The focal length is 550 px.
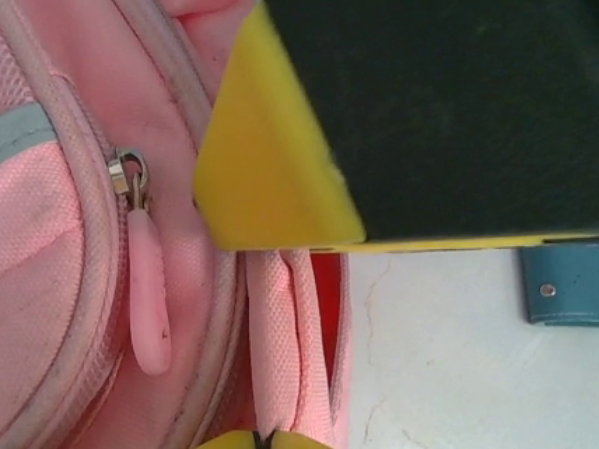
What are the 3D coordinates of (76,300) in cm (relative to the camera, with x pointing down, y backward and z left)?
(1.4, -9.7, 4.1)

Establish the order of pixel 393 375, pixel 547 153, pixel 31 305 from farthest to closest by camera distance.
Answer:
pixel 393 375 > pixel 31 305 > pixel 547 153

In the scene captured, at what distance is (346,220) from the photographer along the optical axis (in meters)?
0.07

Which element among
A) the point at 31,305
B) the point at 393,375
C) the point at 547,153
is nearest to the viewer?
the point at 547,153

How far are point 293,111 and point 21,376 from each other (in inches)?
2.65

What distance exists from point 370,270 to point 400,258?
0.063ft

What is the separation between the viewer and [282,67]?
0.248 feet

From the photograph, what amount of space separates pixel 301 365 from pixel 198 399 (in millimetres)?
21

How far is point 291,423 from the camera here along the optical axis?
89mm

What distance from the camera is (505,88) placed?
0.215 ft

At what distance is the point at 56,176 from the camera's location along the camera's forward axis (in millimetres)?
101

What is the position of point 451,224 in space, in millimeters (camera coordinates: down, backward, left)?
(0, -68, -18)

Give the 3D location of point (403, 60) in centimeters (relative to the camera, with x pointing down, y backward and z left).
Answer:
(-2.0, -6.9, -1.3)

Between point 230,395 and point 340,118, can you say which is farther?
point 230,395

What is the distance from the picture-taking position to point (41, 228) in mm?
98

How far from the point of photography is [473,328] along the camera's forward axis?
282 millimetres

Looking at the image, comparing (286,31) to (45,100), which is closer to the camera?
(286,31)

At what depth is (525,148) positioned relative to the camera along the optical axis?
0.213 ft

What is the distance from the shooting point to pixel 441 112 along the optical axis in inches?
2.68

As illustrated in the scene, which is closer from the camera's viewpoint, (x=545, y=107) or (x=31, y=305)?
(x=545, y=107)

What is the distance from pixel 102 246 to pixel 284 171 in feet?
0.14

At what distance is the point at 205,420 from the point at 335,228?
48 mm
